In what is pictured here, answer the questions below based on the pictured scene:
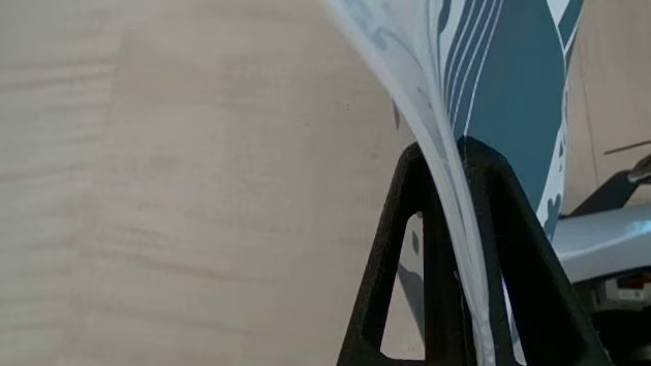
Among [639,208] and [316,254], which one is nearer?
[316,254]

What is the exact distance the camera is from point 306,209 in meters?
0.238

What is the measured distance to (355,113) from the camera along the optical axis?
0.254 metres

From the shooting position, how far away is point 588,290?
2.647ft

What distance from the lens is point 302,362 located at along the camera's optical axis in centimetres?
21.6

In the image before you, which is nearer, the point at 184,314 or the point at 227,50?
the point at 184,314

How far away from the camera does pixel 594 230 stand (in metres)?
0.754

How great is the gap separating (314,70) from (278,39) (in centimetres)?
2.1

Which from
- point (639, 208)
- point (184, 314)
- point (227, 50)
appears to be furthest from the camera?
point (639, 208)

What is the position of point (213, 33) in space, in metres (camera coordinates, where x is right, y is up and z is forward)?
(-0.044, 0.060, 0.273)

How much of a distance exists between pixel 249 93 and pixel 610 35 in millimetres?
1046

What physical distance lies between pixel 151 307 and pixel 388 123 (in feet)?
0.342

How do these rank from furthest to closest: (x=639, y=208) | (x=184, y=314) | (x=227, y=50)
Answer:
(x=639, y=208) → (x=227, y=50) → (x=184, y=314)

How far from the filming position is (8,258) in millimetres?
237

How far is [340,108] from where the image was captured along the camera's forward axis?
25.5cm

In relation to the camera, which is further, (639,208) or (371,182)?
(639,208)

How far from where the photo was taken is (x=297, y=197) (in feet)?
0.787

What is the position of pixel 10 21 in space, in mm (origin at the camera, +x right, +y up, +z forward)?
(-125, 65, 281)

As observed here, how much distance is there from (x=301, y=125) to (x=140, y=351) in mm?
95

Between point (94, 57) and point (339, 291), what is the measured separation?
13.5cm

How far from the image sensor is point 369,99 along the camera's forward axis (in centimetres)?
25.6

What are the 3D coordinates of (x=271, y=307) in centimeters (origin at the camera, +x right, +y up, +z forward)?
(-1.8, -4.1, 22.4)

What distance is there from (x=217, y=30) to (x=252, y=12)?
0.016 metres
